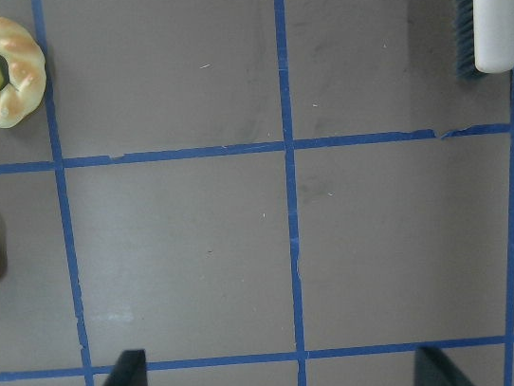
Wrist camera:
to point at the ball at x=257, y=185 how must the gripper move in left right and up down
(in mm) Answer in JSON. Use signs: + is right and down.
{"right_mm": null, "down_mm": null}

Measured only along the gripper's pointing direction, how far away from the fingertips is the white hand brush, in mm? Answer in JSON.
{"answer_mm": 244}

